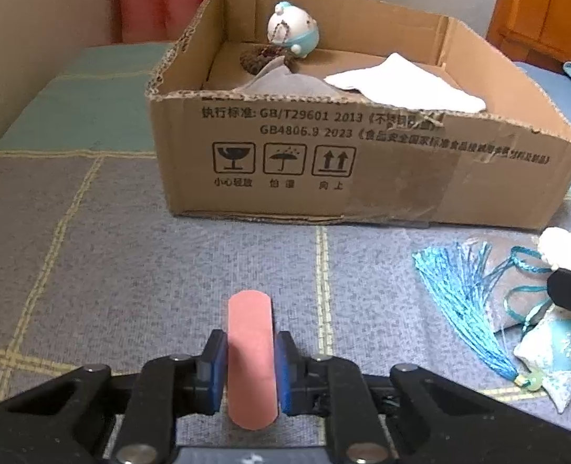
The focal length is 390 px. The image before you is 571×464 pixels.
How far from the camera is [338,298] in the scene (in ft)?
0.624

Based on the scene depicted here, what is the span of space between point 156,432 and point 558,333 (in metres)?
0.191

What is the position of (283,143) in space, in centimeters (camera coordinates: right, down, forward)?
(0.0, -4.1, 18.0)

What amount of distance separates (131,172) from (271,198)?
98 millimetres

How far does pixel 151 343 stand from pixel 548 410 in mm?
204

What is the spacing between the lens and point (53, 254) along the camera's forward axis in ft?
0.618

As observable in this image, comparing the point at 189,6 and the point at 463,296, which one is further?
the point at 189,6

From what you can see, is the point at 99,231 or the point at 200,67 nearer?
the point at 99,231

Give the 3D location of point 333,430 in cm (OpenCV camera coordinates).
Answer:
(1.0, 3.8, 6.8)

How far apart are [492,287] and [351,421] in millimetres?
157

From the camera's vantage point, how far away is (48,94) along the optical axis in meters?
0.303

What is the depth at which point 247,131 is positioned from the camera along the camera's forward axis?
174mm

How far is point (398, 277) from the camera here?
0.202 m

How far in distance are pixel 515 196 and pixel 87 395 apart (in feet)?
0.772

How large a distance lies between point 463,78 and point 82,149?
0.352m

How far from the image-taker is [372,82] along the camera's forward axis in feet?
0.989

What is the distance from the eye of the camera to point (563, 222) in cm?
25.0

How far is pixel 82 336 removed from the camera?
0.160 m

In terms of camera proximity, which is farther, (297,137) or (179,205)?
(179,205)

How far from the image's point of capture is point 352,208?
0.704 ft

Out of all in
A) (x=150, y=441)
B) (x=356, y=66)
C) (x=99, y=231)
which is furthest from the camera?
(x=356, y=66)

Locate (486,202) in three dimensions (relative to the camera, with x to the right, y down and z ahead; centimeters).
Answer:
(12.0, -1.9, 21.1)

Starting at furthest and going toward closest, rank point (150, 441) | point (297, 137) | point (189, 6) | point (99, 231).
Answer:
point (189, 6), point (99, 231), point (297, 137), point (150, 441)
